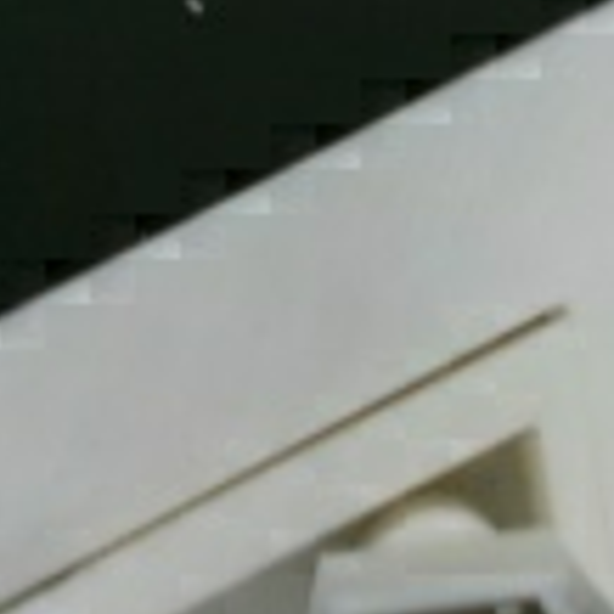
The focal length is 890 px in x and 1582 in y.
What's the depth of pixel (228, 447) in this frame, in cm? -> 11.9 cm.
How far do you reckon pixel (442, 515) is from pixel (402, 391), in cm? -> 1.1 cm.
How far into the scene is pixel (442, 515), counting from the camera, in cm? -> 11.9 cm.
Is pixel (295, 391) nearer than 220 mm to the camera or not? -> Yes.
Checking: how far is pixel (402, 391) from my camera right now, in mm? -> 117 mm.
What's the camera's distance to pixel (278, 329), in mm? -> 118 mm.
